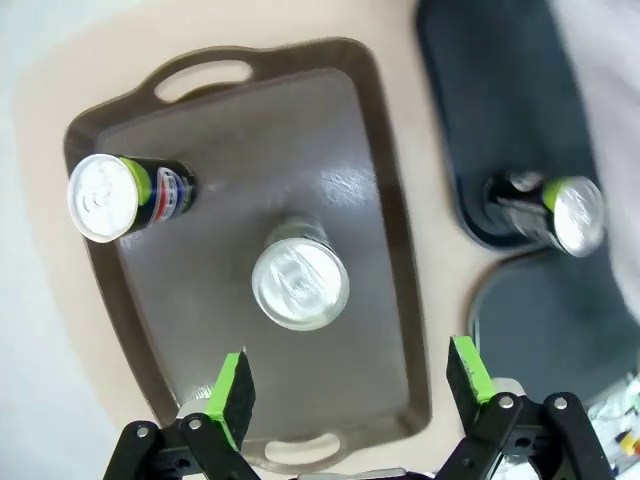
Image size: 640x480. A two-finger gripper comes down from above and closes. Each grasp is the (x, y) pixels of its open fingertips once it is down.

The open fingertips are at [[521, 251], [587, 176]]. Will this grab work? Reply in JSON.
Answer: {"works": true}

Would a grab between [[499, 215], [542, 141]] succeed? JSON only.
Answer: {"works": false, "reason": "slips"}

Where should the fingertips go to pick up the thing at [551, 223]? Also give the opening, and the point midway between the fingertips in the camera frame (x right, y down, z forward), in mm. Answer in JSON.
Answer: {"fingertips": [[546, 258], [565, 162]], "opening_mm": 74, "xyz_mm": [177, -26, 231]}

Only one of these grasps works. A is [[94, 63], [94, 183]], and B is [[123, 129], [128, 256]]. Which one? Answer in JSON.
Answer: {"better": "B", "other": "finger_hits_object"}

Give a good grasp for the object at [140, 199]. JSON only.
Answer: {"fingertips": [[116, 137], [135, 247]]}

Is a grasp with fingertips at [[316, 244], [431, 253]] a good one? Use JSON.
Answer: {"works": false, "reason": "finger_hits_object"}

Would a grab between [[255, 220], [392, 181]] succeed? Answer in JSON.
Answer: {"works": false, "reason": "slips"}

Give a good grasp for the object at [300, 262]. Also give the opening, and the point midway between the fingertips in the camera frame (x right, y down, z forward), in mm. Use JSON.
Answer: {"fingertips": [[242, 267], [360, 271]], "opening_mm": 75, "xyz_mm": [-12, 15, 227]}

